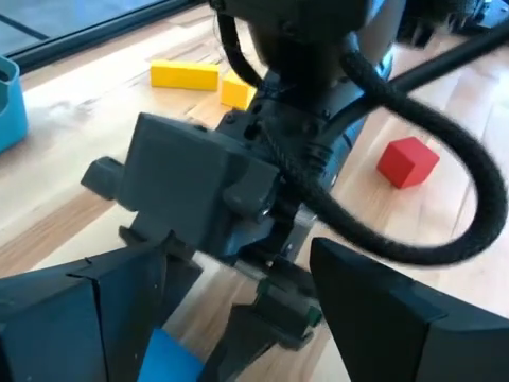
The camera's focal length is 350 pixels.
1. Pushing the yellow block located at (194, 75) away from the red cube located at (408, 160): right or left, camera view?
left
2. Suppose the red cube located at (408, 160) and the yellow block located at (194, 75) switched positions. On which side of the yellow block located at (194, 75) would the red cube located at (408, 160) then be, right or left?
left
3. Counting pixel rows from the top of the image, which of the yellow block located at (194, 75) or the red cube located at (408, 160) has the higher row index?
the red cube
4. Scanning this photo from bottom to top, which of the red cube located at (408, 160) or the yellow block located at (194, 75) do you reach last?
the yellow block
